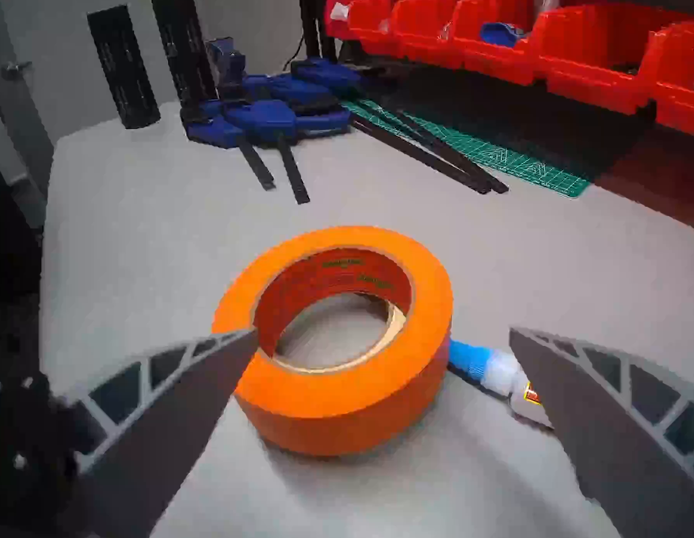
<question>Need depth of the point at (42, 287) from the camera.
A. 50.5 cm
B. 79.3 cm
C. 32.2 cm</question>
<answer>C.</answer>
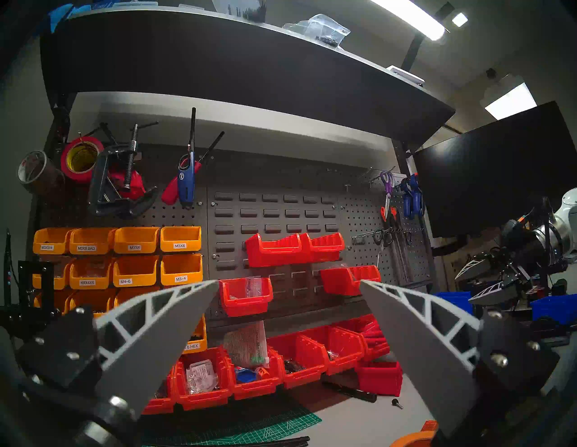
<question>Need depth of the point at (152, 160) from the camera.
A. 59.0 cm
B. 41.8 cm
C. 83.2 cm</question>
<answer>A.</answer>
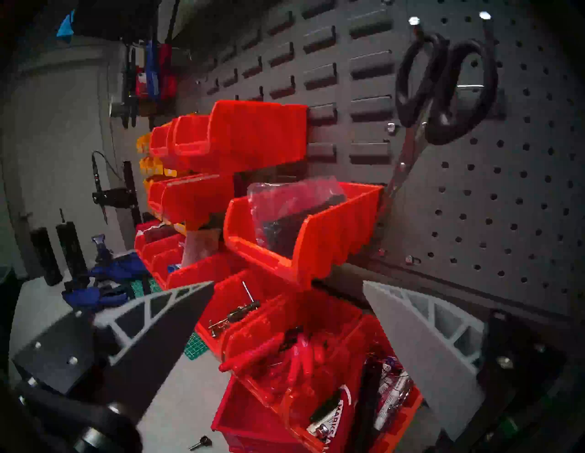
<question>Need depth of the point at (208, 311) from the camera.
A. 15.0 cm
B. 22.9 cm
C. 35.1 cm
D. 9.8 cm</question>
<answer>C.</answer>
